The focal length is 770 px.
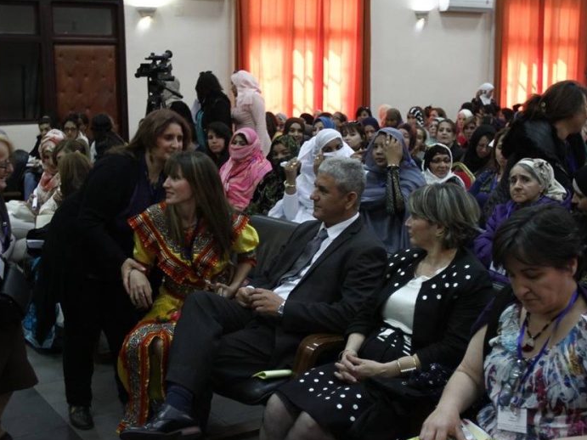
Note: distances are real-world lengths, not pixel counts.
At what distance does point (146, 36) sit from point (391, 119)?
3260 millimetres

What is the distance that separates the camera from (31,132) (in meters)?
9.04

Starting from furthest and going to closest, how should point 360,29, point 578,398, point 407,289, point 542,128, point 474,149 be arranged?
point 360,29 > point 474,149 > point 542,128 > point 407,289 > point 578,398

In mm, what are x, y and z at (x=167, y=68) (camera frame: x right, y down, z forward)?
(-989, -1193, 6050)

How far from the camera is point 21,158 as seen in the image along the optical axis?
7.63m

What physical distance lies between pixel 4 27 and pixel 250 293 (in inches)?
279

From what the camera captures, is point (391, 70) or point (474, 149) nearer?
point (474, 149)

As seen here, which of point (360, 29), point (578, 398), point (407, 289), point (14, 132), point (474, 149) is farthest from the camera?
point (360, 29)

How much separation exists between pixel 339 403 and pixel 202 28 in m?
8.14

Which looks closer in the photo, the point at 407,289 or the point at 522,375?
the point at 522,375

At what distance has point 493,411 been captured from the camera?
1.95 m

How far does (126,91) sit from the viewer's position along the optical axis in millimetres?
9480

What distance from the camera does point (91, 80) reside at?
9316 mm

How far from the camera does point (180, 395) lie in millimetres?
2600

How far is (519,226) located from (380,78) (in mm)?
9713

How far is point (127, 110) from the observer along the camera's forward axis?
9.49 m

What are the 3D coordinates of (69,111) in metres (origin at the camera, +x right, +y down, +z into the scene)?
(-2.69, -1.30, 9.23)

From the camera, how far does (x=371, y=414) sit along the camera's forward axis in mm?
2211

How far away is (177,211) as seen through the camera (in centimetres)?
302

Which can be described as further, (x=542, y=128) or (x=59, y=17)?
(x=59, y=17)

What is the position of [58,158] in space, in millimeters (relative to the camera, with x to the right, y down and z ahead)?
(-1574, -412, 5141)

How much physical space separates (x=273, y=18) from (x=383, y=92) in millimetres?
2029

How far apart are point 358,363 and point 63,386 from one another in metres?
2.03
